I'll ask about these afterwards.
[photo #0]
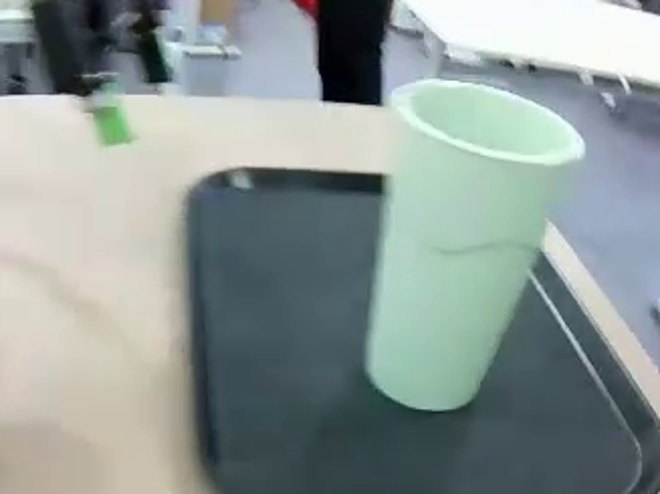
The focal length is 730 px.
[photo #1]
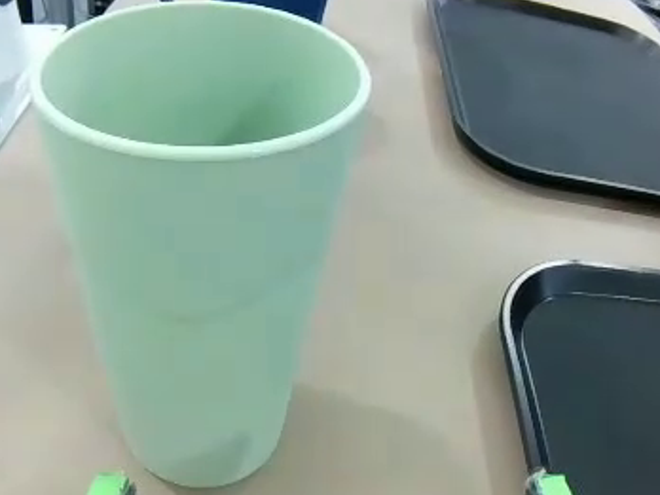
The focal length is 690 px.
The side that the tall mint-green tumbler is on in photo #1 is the left.
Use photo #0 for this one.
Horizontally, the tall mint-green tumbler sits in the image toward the right.
